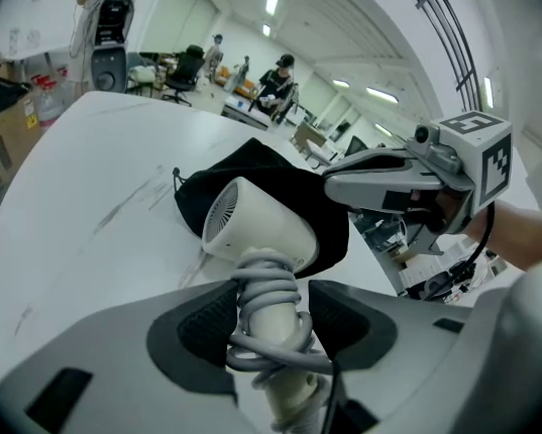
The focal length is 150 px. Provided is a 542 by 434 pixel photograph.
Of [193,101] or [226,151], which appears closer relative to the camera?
[226,151]

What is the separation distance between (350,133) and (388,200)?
257.57 inches

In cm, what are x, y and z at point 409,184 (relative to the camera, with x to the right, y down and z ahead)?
(11.2, -2.5, 9.6)

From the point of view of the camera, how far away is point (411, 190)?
98 mm

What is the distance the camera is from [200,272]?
15.1cm

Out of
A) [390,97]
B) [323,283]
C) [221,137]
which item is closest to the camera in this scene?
[323,283]

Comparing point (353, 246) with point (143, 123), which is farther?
point (353, 246)

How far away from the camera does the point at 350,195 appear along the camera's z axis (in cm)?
12.4

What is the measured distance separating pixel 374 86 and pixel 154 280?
5.355 meters

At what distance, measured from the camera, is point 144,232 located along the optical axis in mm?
137

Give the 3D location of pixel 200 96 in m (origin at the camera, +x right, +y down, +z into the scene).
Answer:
(-1.759, -2.942, 2.892)

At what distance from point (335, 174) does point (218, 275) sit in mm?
161

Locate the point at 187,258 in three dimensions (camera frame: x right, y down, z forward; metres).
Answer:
(-0.090, 0.046, 0.150)

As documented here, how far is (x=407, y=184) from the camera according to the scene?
0.097m

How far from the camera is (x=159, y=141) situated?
214mm

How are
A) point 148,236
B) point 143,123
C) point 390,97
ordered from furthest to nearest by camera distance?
point 390,97 > point 143,123 > point 148,236

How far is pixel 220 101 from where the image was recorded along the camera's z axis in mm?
3361

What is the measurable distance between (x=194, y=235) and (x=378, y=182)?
0.196m

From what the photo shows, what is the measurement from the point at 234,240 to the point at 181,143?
0.251m

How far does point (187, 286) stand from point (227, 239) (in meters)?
0.083

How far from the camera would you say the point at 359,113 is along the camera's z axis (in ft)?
14.757

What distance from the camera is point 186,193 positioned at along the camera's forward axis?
0.159m

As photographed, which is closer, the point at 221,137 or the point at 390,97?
the point at 221,137
